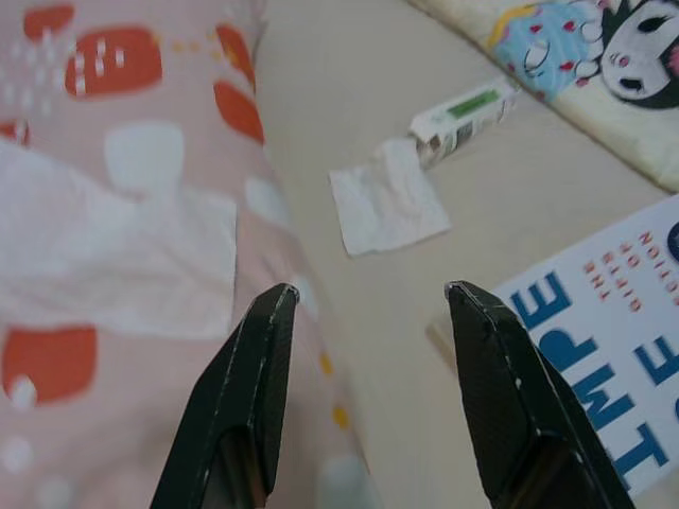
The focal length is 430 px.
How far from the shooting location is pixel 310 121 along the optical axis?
446 millimetres

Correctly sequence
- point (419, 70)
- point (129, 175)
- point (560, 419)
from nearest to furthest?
point (560, 419) → point (129, 175) → point (419, 70)

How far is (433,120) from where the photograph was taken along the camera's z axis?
408 millimetres

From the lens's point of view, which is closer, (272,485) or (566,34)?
(272,485)

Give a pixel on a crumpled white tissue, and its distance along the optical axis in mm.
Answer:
(386, 196), 378 mm

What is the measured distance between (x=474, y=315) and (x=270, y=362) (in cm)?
4.5

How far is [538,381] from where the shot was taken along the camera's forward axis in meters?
0.073

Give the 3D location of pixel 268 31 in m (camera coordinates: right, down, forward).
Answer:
(-0.096, -0.281, 0.543)

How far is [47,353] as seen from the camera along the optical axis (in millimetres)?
193

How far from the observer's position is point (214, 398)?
71mm

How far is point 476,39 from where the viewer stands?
515mm

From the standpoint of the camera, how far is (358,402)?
0.297 metres

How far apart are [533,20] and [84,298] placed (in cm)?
52.5

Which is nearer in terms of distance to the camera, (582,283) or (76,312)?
(76,312)

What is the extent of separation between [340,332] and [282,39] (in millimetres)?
393

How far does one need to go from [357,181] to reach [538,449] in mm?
337

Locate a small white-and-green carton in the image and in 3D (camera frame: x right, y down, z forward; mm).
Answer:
[463, 116], at (114, -132, 415)

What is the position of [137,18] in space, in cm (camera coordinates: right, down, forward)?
(-15.9, -18.0, 32.9)

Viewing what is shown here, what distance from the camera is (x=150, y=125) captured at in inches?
10.67
